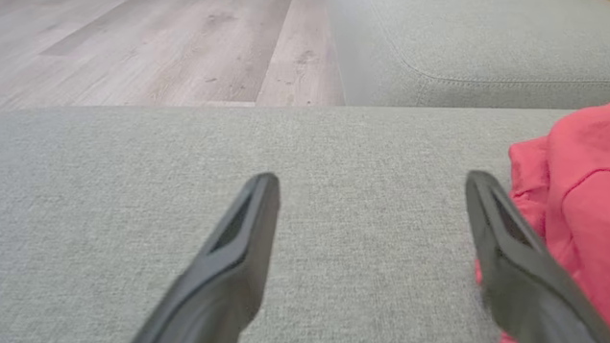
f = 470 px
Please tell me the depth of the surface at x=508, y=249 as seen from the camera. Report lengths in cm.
7.8 cm

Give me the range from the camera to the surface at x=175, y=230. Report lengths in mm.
253 mm

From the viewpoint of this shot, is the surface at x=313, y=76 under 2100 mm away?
Yes

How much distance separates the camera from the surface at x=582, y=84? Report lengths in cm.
56.9 cm

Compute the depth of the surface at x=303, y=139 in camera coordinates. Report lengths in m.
0.338 m

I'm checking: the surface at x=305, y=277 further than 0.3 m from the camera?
No

